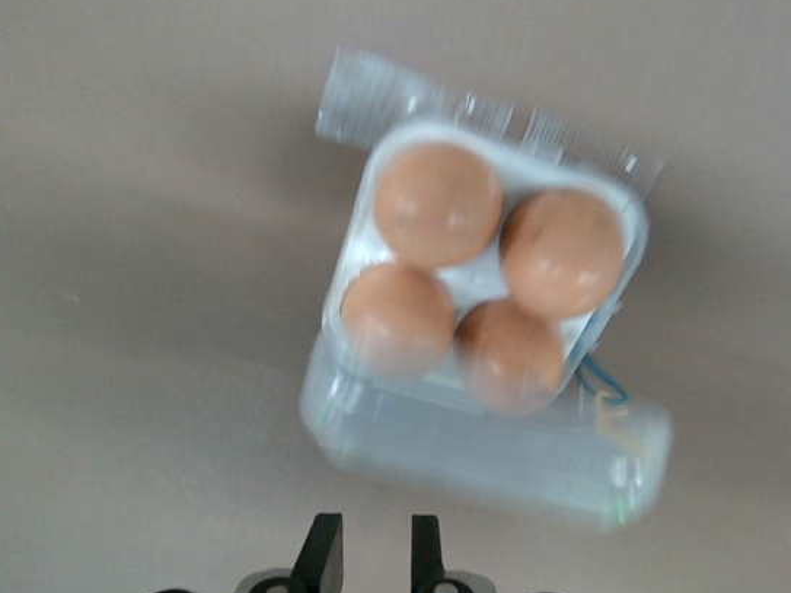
Along the approach axis, how far is the egg near (437,194) ahead of the jaws? Tell me briefly.
23 mm in the pointing direction.

In the camera's picture, would you move the gripper up or down to point at the egg near (437,194)? Tell me briefly.
Shift up.

What is the lateral distance, with direction, from the gripper tips to the egg near (437,194)? Tell me briefly.
About 19 mm right, I think.

